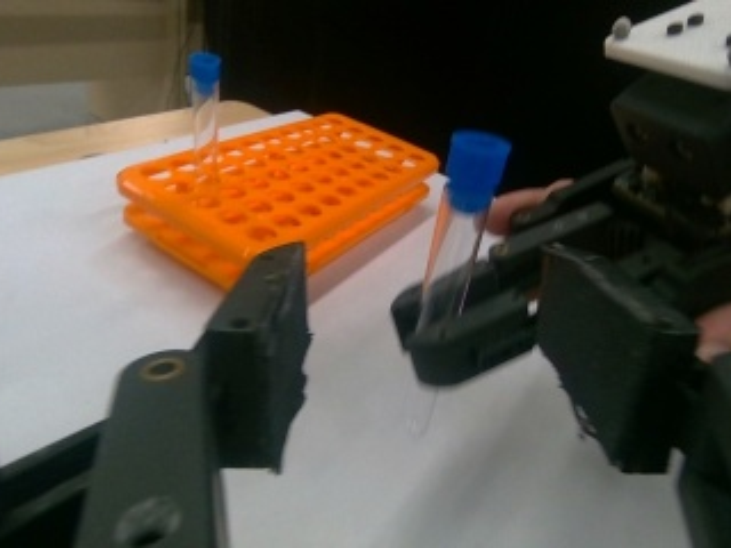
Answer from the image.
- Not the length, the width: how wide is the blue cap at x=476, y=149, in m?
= 0.014
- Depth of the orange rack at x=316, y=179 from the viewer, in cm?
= 36.3
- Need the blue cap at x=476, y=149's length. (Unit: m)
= 0.021
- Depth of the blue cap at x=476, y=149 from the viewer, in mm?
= 130
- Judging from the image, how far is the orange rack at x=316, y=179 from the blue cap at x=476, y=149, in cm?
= 24.6
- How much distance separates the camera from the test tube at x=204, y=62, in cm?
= 27.2
